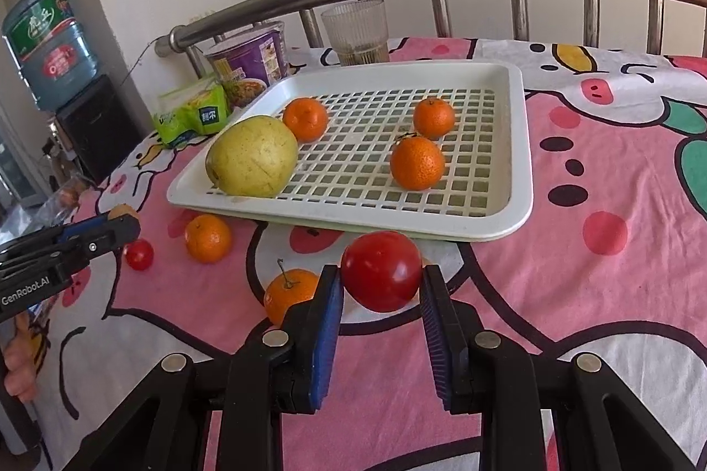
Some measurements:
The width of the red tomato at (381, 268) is 28 millimetres.
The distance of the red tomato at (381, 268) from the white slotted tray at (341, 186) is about 167 millimetres.
